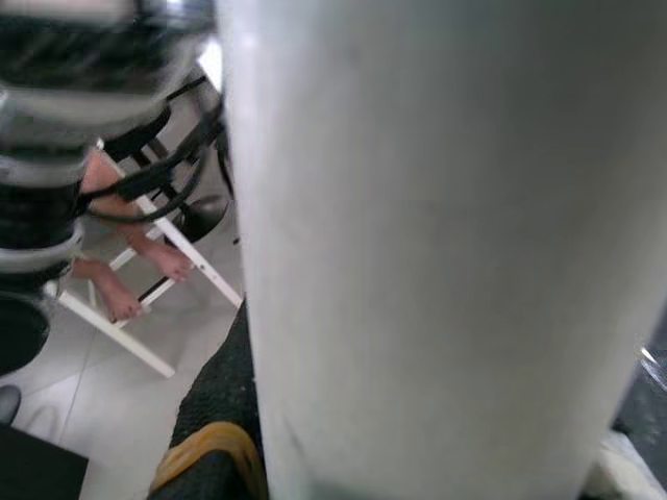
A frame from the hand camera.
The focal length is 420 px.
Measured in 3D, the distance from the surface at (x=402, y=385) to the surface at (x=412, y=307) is 1.2 centimetres.
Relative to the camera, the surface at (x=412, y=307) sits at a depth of 5.4 centimetres.
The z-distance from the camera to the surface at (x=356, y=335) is 5.6 centimetres.
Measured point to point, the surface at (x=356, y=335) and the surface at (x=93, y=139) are 19.2 centimetres apart.
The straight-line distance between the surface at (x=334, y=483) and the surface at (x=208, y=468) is 2.0 centimetres.
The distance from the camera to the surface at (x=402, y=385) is 5.8 centimetres.
